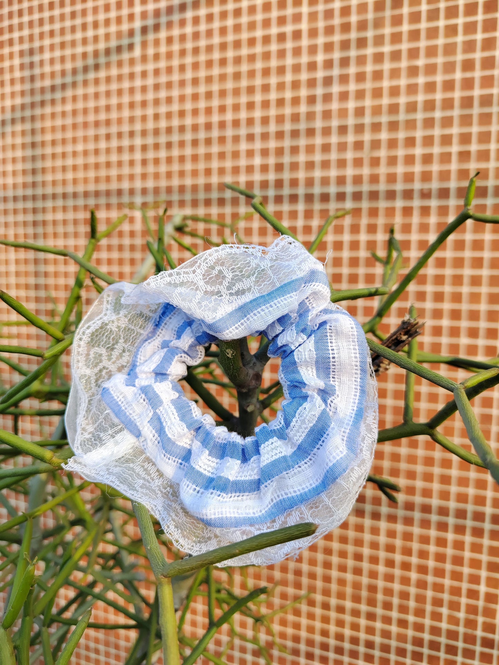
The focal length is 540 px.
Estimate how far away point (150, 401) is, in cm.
23.8
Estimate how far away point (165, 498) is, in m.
0.24
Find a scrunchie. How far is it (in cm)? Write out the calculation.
Position in the image: (188, 441)
Edges: (76, 332), (369, 465)
Span in pixels = √((369 − 76)² + (465 − 332)²) = 322 px
True span ≈ 13.9 cm
Distance = focal length × true span / span in pixels = 540 × 13.9 / 322 = 23.3 cm
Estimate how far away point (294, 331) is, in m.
0.23
